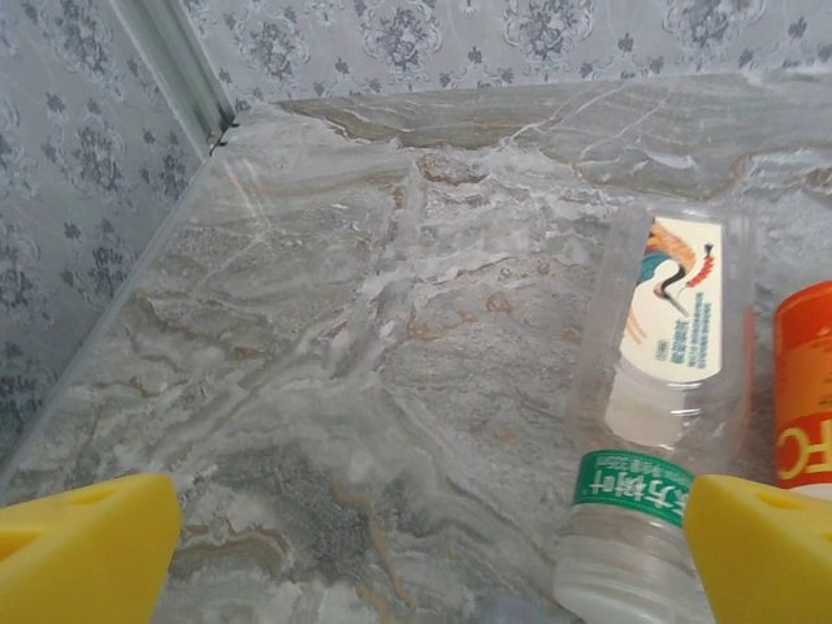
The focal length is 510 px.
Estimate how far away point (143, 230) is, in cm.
42.6
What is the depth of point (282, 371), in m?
0.268
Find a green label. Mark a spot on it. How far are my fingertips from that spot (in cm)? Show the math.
Where the fingertips would meet: at (429, 504), depth ≈ 9.3 cm
Green label: at (640, 481), depth ≈ 15.9 cm
Forward = object depth - fingertip depth = 15.9 - 9.3 = 6.6 cm
Right of the fingertips ≈ 6.7 cm
Down from the fingertips ≈ 1.8 cm
Total distance = √(forward² + right² + down²) = √(6.6² + 6.7² + 1.8²) = 9.6 cm
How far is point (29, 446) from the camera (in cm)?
26.6
